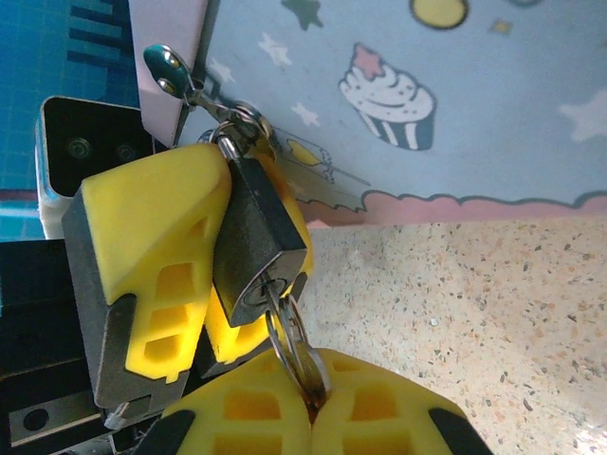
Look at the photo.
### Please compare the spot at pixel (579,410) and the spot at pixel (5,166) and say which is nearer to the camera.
spot at pixel (579,410)

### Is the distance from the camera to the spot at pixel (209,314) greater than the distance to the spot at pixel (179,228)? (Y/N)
Y

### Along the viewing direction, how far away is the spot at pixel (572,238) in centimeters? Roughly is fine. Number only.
12

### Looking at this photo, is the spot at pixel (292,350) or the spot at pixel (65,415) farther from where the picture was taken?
spot at pixel (65,415)

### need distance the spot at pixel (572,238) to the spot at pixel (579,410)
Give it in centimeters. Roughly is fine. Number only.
5

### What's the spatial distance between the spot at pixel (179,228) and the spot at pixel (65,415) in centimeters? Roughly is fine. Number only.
8

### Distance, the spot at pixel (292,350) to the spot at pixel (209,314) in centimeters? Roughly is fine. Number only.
4

